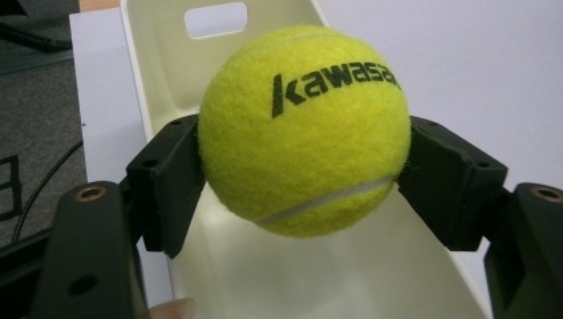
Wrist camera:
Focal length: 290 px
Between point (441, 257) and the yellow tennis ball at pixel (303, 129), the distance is 7.6 cm.
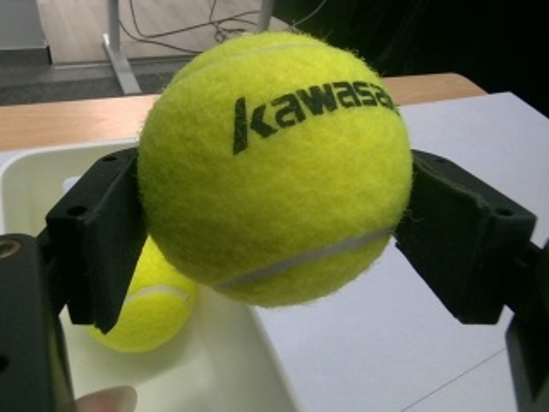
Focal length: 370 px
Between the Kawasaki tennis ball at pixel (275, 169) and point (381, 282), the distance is 26.4 cm.
